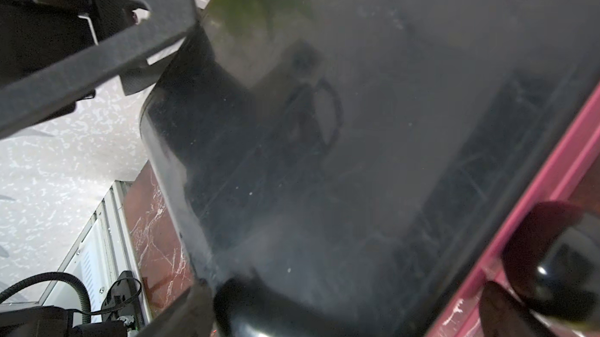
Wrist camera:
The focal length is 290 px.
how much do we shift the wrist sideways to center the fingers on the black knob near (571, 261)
Right 5.4 cm
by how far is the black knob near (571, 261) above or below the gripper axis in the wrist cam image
Up 3.0 cm
